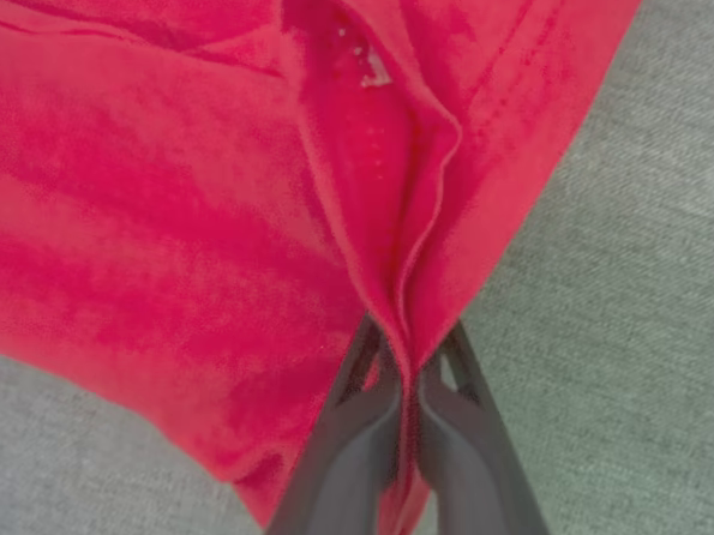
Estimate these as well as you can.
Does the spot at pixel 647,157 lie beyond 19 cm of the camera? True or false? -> False
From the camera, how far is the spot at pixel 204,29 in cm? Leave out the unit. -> 12.8
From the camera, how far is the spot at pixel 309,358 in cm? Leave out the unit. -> 12.5
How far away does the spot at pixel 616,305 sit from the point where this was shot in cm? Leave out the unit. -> 12.5
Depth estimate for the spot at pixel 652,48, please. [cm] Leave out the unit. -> 12.0
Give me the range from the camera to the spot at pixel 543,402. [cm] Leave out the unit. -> 12.9
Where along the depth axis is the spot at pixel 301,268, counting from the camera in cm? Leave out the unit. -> 12.4
